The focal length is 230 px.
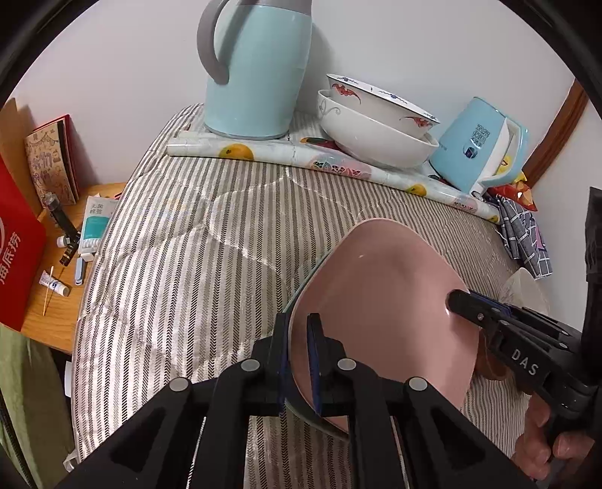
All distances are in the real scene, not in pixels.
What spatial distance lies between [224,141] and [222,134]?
0.150ft

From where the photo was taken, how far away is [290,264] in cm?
18.9

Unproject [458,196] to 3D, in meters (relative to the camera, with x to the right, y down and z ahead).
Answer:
(0.264, -0.106, 0.302)

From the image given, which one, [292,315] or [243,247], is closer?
[292,315]

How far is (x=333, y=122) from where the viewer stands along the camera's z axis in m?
0.24

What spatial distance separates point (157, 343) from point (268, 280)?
96 mm

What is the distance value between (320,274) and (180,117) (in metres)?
0.33

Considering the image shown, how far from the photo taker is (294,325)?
11.1cm

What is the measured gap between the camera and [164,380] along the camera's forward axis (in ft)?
0.39

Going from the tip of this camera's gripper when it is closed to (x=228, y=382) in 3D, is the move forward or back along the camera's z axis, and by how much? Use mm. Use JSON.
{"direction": "back", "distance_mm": 63}

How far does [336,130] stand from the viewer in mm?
251

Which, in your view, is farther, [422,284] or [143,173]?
[143,173]

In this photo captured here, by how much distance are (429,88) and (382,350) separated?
0.47 m

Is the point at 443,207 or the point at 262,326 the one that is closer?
the point at 262,326

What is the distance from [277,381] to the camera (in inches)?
2.88

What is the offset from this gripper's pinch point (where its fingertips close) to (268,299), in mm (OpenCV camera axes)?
(-21, -7, 38)

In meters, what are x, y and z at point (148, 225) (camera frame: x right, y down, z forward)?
(-0.131, -0.032, 0.172)

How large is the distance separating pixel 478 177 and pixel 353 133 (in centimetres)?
28.0

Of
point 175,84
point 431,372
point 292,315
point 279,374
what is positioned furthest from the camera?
point 175,84

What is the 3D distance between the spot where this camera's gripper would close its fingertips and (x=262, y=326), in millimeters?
37

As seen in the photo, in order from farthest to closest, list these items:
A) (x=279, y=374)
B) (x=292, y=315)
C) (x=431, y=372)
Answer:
(x=431, y=372) → (x=292, y=315) → (x=279, y=374)

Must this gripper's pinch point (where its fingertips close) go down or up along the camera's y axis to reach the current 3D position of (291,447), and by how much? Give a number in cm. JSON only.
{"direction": "down", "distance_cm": 8.7}

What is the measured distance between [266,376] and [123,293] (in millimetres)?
137

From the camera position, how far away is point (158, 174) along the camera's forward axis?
8.05 inches

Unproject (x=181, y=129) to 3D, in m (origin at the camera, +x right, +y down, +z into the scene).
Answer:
(-0.159, -0.181, 0.251)

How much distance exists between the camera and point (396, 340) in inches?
5.94

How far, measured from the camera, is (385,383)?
0.07 m
